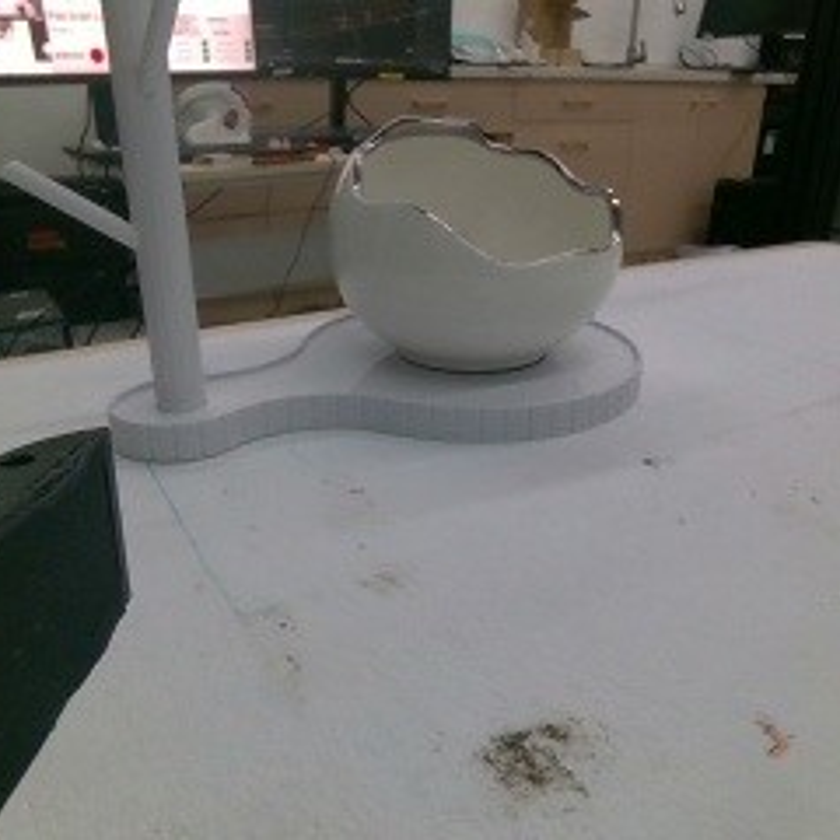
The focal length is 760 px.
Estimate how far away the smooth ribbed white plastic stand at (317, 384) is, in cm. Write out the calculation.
True span ≈ 23.4 cm
Opposite edges: (119, 397), (640, 365)
Span in pixels = sqrt((640 - 119)^2 + (397 - 365)^2) = 522 px
Depth = focal length * true span / span in pixels = 760 * 23.4 / 522 = 34.1 cm
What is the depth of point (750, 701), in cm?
18.0
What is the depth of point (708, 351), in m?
0.42
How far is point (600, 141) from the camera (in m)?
2.99
